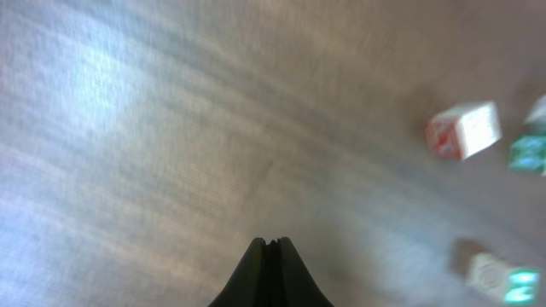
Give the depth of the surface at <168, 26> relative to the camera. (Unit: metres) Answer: ~0.167 metres.
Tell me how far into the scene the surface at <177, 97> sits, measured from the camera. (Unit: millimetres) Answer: ~171 millimetres.
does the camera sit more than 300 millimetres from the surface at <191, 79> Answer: No.
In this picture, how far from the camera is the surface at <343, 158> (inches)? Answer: ~8.1 inches.
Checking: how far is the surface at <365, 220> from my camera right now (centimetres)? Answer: ~21.4 centimetres.
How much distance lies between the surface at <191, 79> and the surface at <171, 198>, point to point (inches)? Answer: ~3.0 inches.
